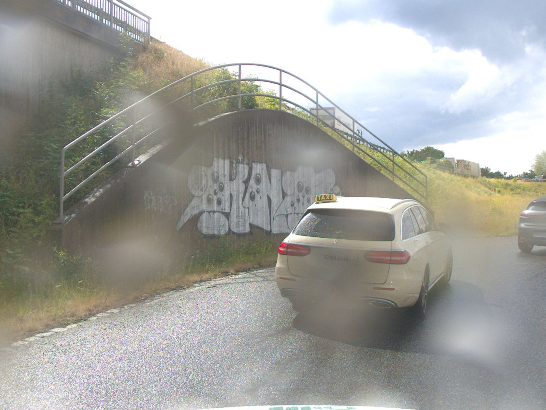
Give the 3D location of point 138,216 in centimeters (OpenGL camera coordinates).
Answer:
(-274, -21, -1130)

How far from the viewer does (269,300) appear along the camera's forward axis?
8.02m

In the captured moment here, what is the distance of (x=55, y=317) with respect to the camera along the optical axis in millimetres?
6733

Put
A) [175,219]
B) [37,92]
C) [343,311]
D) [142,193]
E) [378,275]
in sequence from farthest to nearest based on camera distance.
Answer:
[37,92] → [175,219] → [142,193] → [343,311] → [378,275]

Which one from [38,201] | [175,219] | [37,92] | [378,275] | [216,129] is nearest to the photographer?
[378,275]

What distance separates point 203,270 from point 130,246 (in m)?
1.54

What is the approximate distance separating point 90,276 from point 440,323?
582 cm

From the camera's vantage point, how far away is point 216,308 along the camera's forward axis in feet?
24.4

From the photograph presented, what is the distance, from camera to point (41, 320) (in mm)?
6675

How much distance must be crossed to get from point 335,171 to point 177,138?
21.6ft

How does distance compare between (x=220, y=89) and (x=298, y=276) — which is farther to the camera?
(x=220, y=89)

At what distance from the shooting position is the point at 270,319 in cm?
658

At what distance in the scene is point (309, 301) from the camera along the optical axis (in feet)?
21.1

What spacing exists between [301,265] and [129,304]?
2.62m

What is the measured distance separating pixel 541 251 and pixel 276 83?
846cm

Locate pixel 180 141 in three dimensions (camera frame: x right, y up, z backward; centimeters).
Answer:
(-211, 138, -1259)

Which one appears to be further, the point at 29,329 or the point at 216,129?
the point at 216,129

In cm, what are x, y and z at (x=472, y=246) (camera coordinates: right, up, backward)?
(579, -114, -1587)

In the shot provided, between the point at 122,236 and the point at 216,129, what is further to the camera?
the point at 216,129

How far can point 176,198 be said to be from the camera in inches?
485

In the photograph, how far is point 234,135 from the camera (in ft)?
46.8

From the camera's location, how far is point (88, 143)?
40.0ft

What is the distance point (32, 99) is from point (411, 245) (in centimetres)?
1188
